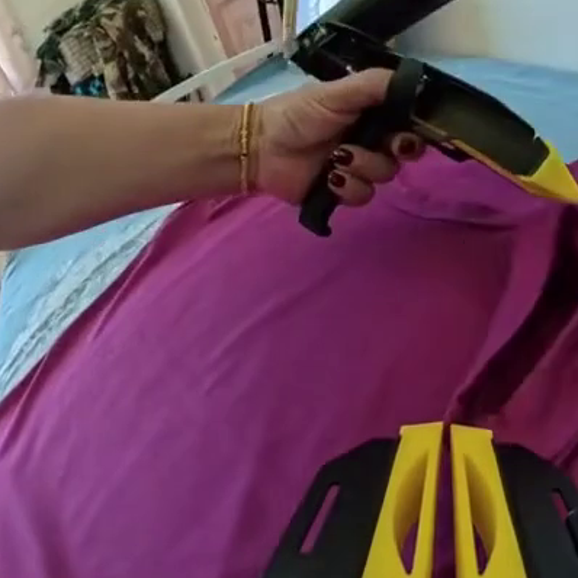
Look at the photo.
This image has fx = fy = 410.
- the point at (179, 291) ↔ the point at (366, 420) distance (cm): 26.6
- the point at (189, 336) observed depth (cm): 36.0
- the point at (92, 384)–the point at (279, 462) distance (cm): 24.6
